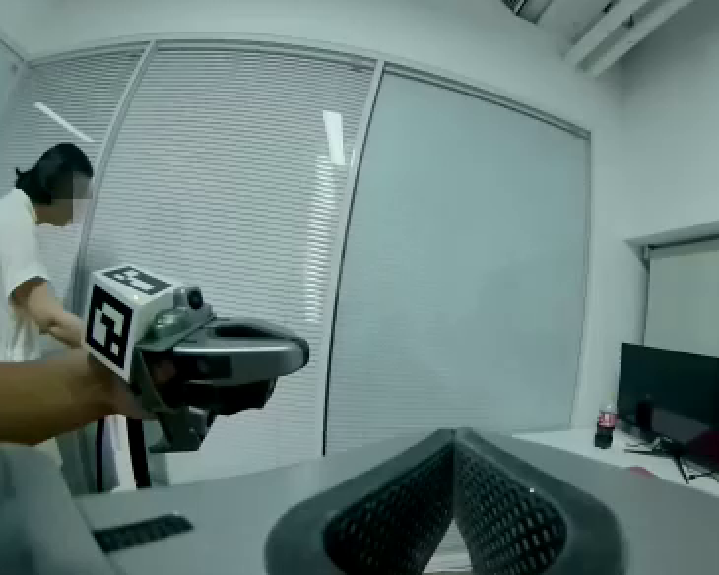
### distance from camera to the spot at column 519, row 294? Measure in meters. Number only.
1.166

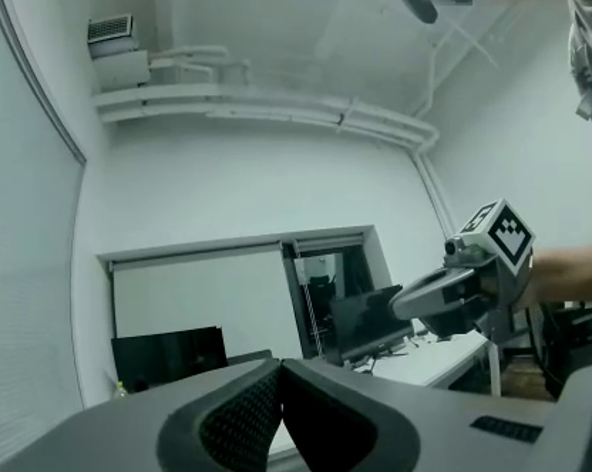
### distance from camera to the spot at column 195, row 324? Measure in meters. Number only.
1.269

